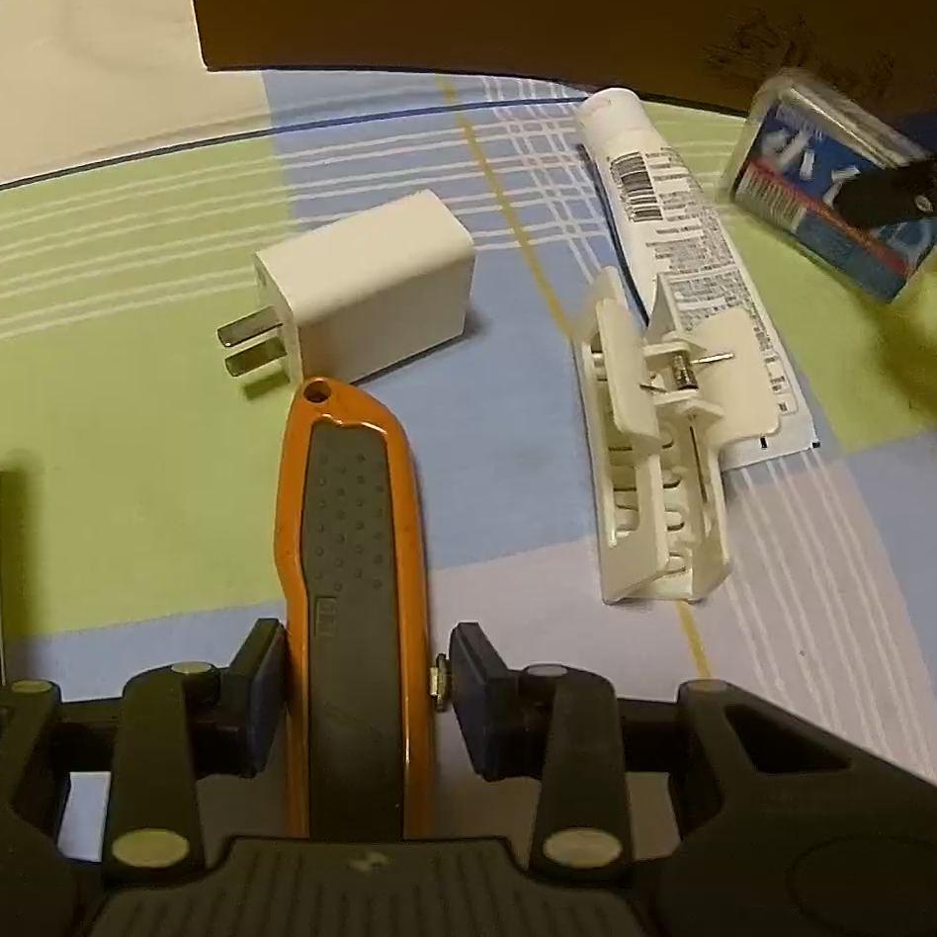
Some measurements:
Would a robot be mistaken if it reported that the white plastic clip appears right of the plug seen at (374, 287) in the camera image?
Answer: no
If the white plastic clip were moved slightly leftward in the frame, would it get farther from the plug in the image?
Answer: no
